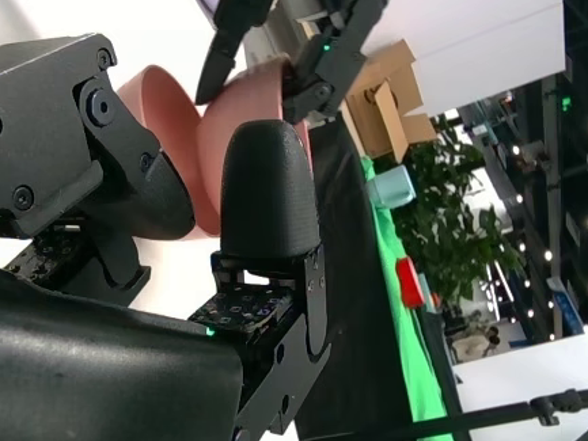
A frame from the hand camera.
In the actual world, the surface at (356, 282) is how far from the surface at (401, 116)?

around 4.9 feet

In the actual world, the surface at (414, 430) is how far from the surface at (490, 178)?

around 12.8 feet

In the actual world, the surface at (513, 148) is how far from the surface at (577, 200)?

around 2.1 feet

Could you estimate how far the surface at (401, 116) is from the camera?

around 7.9 feet

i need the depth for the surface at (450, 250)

around 13.3 feet

